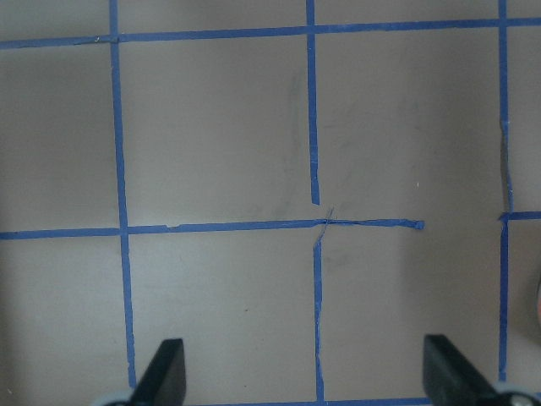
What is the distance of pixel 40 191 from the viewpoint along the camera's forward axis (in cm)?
49.6

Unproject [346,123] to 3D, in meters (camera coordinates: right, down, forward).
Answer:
(0.093, -0.101, 0.489)

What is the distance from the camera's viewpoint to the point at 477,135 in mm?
489

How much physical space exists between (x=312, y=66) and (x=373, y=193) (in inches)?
6.88

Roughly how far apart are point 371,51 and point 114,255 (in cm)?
41.1

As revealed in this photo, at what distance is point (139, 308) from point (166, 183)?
164 mm

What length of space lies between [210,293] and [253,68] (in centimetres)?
28.8

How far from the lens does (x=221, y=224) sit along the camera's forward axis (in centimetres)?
49.8

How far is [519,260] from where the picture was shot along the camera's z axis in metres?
0.499

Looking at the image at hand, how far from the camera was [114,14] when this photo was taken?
0.481 metres

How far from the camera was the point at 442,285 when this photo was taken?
502mm

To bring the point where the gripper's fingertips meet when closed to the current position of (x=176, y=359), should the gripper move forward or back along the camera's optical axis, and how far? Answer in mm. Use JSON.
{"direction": "back", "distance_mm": 27}

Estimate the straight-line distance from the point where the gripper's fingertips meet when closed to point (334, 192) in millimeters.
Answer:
349

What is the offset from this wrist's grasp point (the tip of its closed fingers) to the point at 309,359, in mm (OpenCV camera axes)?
(37, 143, 349)

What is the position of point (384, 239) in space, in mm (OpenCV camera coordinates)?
(143, 45, 498)

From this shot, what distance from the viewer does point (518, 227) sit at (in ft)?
1.628

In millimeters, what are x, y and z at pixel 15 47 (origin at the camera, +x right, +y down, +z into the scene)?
(-317, -194, 483)

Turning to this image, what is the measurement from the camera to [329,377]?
511 millimetres

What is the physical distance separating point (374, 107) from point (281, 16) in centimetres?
15.9

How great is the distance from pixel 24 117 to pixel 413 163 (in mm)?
490

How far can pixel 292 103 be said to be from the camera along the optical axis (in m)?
0.488

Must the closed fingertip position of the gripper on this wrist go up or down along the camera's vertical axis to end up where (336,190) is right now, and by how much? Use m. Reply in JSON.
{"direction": "up", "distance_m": 0.075}
